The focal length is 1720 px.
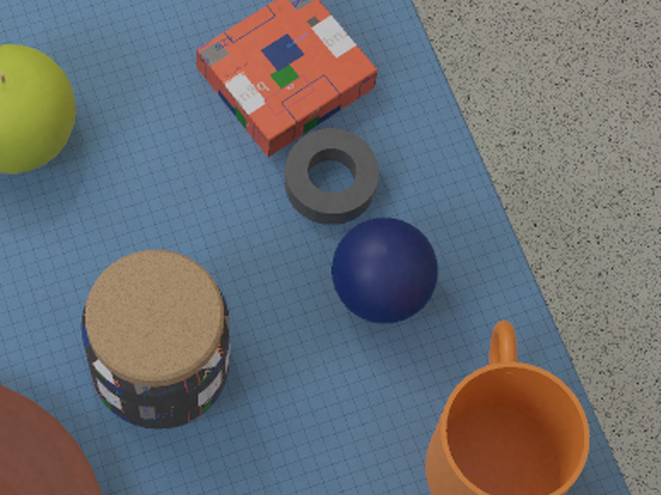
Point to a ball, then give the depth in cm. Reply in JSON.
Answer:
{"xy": [385, 270], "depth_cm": 104.8}

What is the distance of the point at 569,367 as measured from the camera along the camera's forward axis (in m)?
1.10

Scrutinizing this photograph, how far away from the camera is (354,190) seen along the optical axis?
1116 millimetres

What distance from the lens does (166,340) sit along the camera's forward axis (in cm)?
98.9

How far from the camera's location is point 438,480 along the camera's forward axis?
103.3 centimetres

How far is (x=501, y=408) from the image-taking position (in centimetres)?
108.3

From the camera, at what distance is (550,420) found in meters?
1.06

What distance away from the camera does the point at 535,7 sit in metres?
2.05

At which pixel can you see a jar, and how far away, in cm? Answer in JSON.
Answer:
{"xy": [156, 338], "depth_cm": 98.9}

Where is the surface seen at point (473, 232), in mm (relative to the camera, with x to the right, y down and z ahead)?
(94, -10, 1131)

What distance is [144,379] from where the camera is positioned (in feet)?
3.22

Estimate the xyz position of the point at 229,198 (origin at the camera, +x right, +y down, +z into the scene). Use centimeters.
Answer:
(-6.6, -3.2, 113.0)
